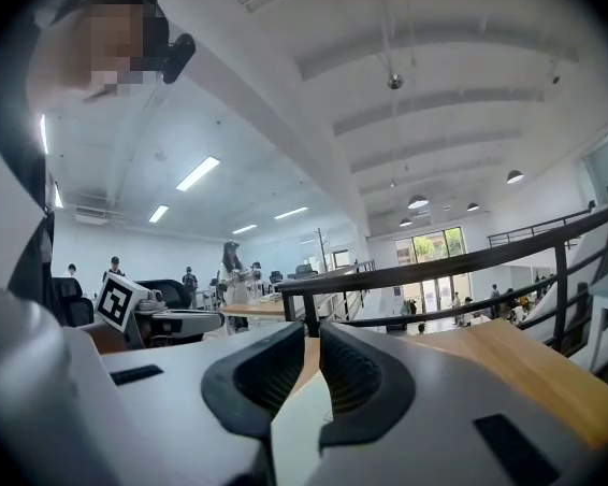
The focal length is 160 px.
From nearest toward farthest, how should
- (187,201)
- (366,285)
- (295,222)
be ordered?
(366,285) → (187,201) → (295,222)

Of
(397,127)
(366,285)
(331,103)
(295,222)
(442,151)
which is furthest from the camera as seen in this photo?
(295,222)

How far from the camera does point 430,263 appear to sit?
587mm

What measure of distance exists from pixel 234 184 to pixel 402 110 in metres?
4.597

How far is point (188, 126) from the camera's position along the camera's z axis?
86.37 inches

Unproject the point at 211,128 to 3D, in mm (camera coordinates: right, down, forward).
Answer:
(-1740, -2118, 2426)

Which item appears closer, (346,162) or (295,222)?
(346,162)

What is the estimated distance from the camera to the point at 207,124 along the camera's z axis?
2307 mm

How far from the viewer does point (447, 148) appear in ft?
10.265

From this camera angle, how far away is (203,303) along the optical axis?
5321mm

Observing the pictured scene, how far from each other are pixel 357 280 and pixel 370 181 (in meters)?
5.205

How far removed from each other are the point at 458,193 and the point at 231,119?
795.7 cm

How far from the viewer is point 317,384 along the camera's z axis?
30.8 centimetres

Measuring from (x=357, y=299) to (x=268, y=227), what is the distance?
4.924 m

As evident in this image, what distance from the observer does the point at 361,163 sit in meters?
4.256

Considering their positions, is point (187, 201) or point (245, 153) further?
point (187, 201)

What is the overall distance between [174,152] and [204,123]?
3.396ft

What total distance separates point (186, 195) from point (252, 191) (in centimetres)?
207.3

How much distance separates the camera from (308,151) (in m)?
1.483

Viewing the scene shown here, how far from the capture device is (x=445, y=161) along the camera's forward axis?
384.9 cm

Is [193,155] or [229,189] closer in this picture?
[193,155]

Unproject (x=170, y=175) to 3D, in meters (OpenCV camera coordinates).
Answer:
(-3.349, -1.668, 3.248)

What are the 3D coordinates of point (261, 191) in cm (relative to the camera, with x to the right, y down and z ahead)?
(-142.1, -170.0, 521.1)
